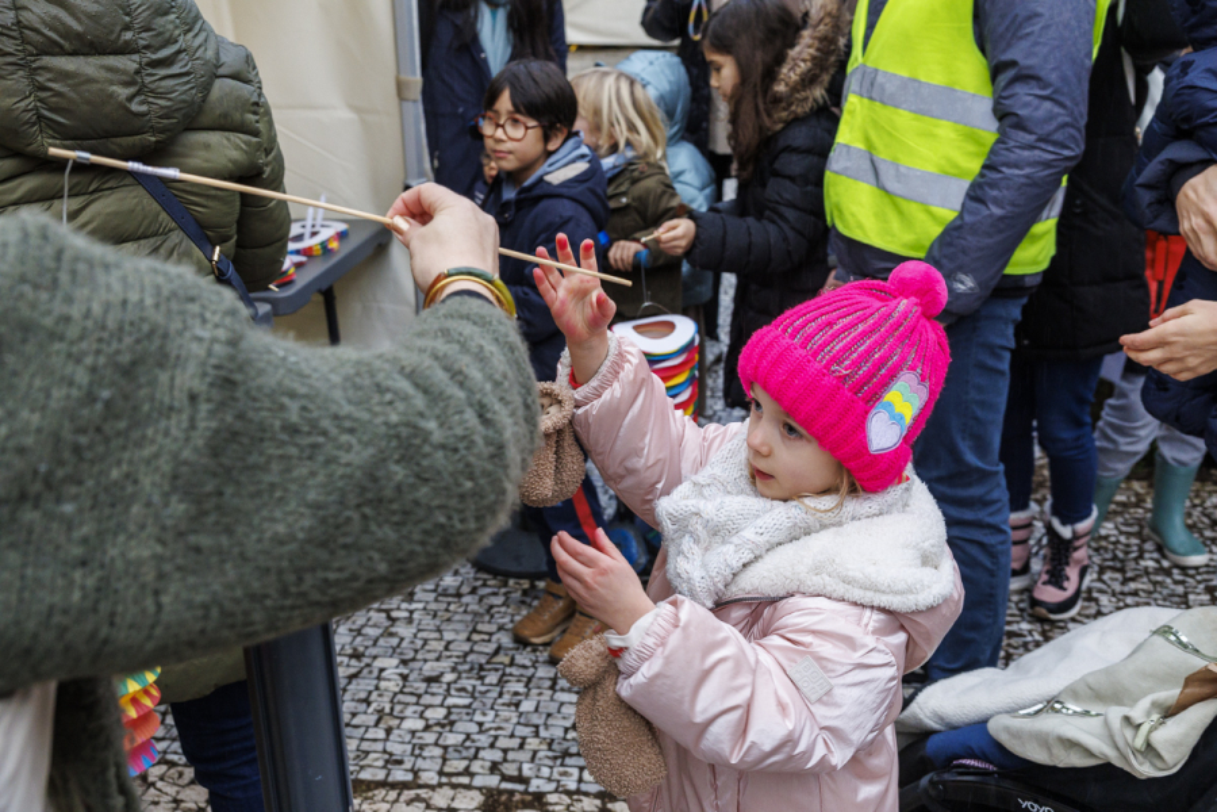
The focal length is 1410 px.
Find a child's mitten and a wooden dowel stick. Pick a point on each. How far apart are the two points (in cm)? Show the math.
Child's mitten: at (610, 724), depth ≈ 124.4 cm
Wooden dowel stick: at (318, 203), depth ≈ 118.3 cm
Gap in the image plane ≈ 51.3 cm
Depth gap = 124.4 − 118.3 = 6.1 cm
Total distance = √(gap in the image plane² + depth gap²) = √(51.3² + 6.1²) = 51.7 cm
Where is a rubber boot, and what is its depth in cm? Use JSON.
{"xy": [1174, 514], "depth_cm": 266.0}
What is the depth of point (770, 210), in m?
2.355
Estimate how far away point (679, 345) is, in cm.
215.2
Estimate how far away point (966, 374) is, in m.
1.909
